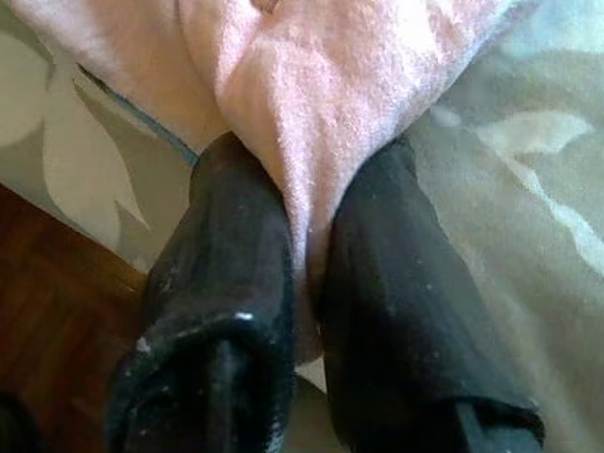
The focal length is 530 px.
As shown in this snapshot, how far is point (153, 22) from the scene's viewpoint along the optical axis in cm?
9.2

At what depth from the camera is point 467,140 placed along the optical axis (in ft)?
0.311

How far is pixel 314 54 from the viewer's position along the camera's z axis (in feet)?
0.226

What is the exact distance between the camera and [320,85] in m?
0.067

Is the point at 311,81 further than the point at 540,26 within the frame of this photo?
No

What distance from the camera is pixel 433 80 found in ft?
0.236

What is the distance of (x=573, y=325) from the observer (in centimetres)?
9.0

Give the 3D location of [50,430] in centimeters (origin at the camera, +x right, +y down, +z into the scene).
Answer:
(-27.1, 21.8, 55.6)

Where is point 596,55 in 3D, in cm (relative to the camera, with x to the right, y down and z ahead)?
(5.2, -3.0, 9.3)

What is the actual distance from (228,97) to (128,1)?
0.114 ft

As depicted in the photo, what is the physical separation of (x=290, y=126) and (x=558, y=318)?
5.9cm

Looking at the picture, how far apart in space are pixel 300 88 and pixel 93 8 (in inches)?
2.10

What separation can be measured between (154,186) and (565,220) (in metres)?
0.076

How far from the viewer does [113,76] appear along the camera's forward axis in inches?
3.93

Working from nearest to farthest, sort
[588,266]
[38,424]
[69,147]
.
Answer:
[588,266]
[69,147]
[38,424]

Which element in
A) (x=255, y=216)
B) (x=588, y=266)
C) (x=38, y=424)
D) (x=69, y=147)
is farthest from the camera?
(x=38, y=424)

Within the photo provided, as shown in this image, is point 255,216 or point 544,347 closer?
point 255,216

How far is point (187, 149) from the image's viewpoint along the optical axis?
97mm

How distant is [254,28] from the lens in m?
0.078

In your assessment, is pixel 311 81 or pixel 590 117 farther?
pixel 590 117

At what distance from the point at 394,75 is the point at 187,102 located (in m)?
0.042

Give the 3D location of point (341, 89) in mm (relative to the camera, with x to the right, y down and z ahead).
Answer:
(5, -17, 66)

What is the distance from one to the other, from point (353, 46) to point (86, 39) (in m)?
0.058
